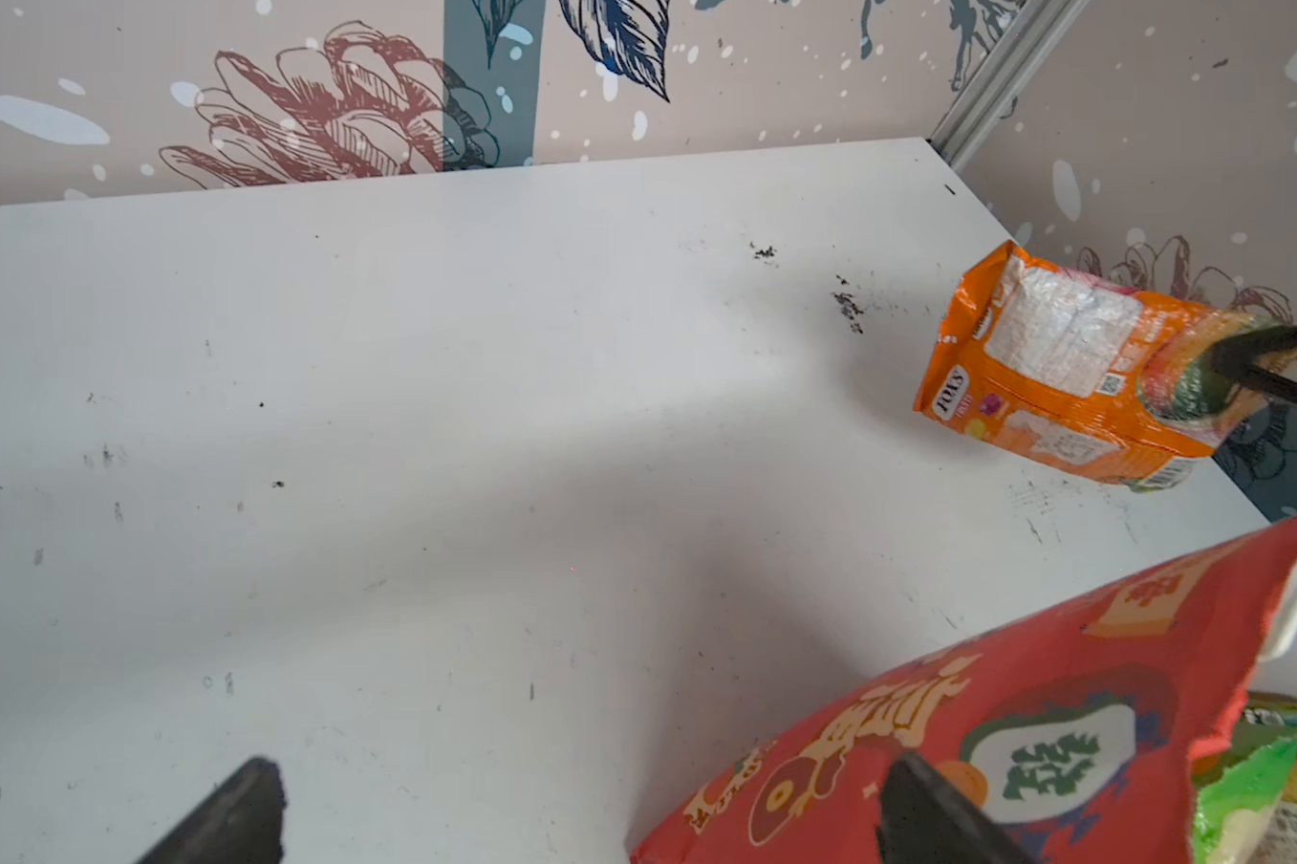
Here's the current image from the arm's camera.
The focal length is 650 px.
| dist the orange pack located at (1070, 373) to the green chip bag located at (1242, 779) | 0.224 m |
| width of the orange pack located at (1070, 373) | 0.107 m |
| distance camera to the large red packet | 0.178 m |
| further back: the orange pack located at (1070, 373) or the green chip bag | the orange pack |
